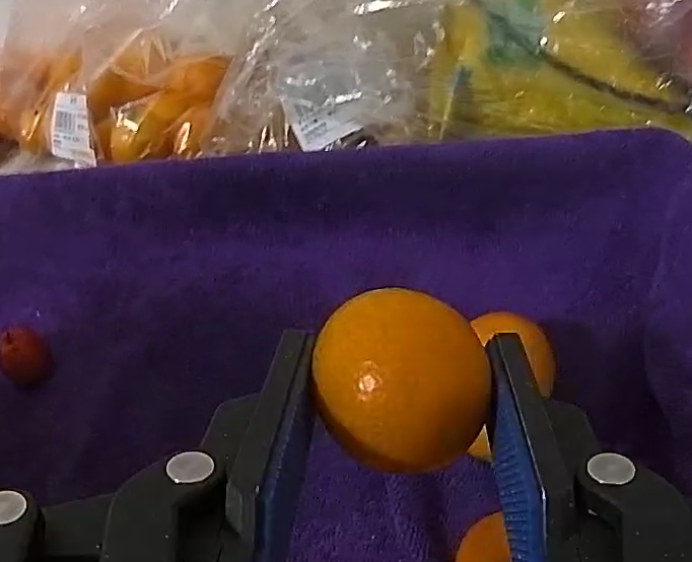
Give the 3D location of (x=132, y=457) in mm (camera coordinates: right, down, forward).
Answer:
(-75, 63, 206)

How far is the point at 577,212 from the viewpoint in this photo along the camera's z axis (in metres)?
0.204

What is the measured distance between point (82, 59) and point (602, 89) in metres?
0.271

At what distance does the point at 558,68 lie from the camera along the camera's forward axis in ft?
0.723

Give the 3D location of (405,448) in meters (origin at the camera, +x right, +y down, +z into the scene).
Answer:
(0.009, 0.028, 0.101)

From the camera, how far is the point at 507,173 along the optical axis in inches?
8.29

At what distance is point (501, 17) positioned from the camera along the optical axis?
0.225 meters

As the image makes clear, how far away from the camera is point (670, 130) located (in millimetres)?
190

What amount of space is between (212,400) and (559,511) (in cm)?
15.8

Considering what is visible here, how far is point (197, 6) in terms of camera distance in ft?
0.947

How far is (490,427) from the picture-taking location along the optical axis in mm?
109

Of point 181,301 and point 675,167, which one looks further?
point 181,301

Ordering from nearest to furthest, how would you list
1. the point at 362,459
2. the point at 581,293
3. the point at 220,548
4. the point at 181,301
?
the point at 220,548 → the point at 362,459 → the point at 581,293 → the point at 181,301

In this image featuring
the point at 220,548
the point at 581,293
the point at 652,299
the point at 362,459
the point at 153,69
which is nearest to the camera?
the point at 220,548

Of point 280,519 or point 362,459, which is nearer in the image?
point 280,519

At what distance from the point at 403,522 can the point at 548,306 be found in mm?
85

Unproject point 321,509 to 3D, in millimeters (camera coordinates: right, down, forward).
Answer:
(-8, 69, 180)

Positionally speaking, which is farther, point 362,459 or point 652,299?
point 652,299

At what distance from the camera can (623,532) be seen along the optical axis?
0.221 feet

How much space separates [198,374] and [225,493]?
14.5cm

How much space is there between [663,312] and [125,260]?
8.46 inches

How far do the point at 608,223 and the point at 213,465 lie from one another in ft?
0.535

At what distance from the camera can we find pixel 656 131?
0.628 feet
